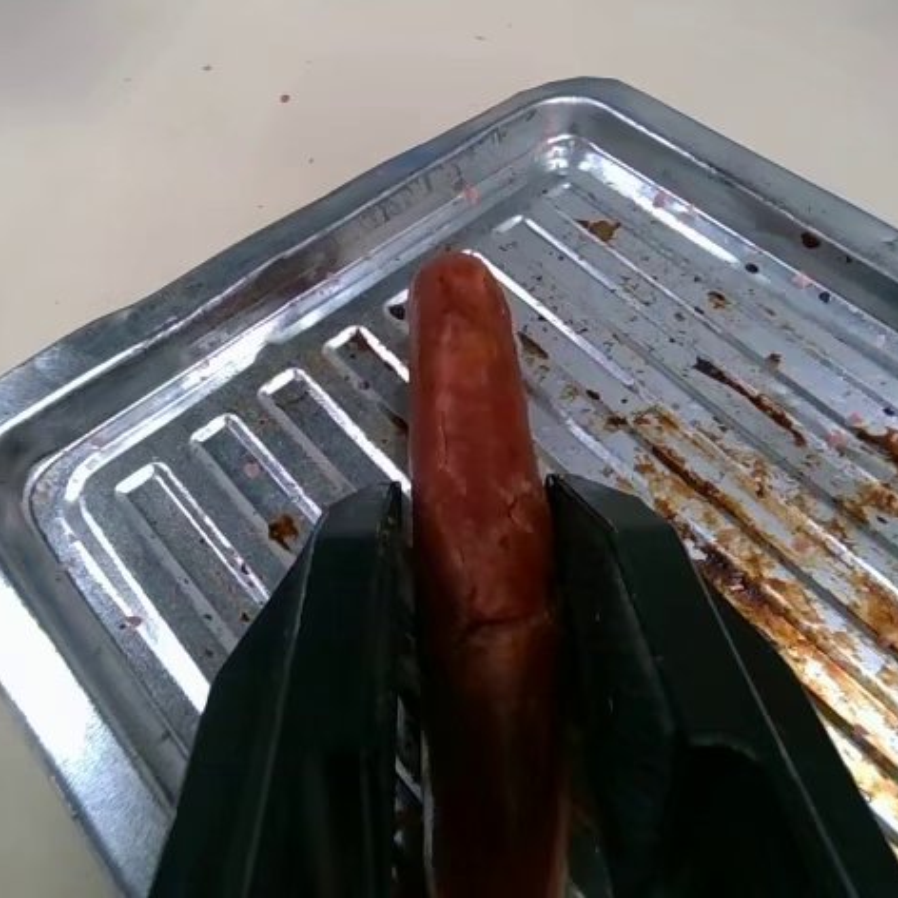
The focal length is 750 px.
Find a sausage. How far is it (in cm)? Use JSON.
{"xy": [480, 535], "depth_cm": 8.6}
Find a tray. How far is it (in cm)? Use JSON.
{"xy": [126, 482], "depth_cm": 11.5}
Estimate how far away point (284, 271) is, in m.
0.13
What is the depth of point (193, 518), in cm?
11.2
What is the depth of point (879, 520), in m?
0.11
